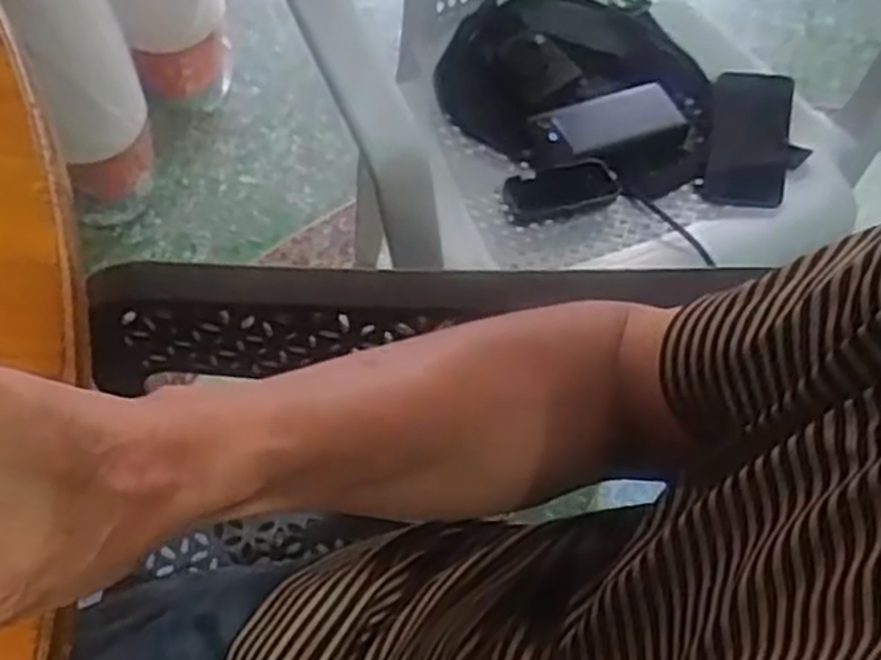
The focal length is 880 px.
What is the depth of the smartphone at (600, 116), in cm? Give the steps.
Edge pixels: (536, 140), (677, 106)
Physical size across the view ≈ 14.8 cm
Size in the image = √((677 - 536)² + (140 - 106)²) = 145 px
Distance from the camera = focal length · physical size / size in the image = 880 · 14.8 / 145 = 89.8 cm
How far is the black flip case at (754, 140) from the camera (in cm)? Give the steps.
Edge pixels: (754, 72), (754, 208)
Physical size across the view ≈ 13.4 cm
Size in the image = 208 - 72 = 136 px
Distance from the camera = focal length · physical size / size in the image = 880 · 13.4 / 136 = 86.7 cm
